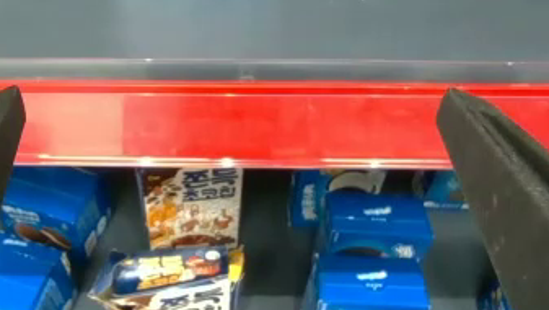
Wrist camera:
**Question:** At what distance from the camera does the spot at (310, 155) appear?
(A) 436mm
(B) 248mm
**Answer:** (B)

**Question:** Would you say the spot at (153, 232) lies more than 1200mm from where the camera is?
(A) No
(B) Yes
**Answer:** (A)

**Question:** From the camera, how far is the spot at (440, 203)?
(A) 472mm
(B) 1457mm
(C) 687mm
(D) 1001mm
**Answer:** (C)

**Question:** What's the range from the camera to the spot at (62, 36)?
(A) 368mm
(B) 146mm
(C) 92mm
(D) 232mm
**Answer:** (D)

